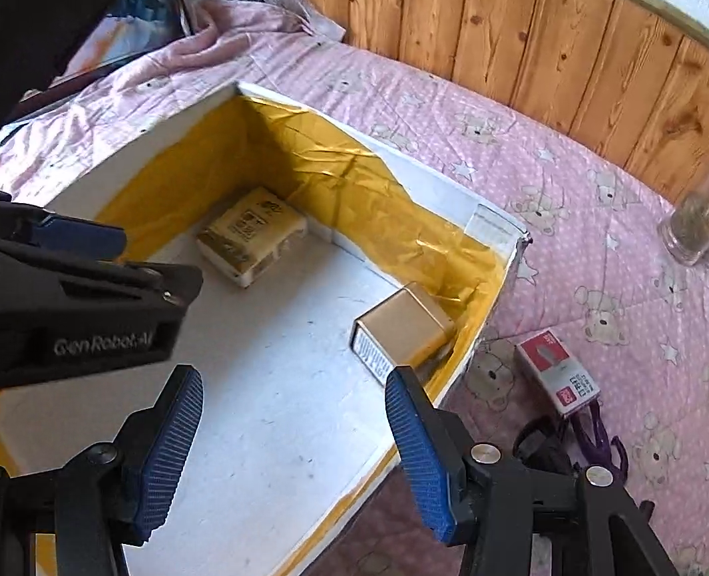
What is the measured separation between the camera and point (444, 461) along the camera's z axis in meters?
0.080

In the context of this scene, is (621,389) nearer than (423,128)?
Yes

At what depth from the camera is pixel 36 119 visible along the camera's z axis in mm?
418

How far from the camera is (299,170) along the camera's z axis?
29.3cm

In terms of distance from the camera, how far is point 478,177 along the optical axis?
1.323ft

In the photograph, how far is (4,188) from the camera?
350 millimetres

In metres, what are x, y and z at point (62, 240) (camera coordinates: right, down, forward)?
(-0.126, -0.020, 0.145)

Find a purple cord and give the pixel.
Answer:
[600, 441]

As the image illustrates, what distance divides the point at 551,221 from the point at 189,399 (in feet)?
1.251

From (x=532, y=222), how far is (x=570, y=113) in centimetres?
20.4

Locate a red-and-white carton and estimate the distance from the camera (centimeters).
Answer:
(556,365), 27.0 centimeters

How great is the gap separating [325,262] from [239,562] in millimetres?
230

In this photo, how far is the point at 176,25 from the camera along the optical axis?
0.482 m

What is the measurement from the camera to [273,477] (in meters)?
0.238

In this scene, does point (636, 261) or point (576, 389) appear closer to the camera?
point (576, 389)

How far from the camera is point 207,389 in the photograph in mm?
262

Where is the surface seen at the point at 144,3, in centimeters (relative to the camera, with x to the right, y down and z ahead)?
(-30.5, -43.6, 45.2)

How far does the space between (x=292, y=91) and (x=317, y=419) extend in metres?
0.390

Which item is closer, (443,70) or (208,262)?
(208,262)
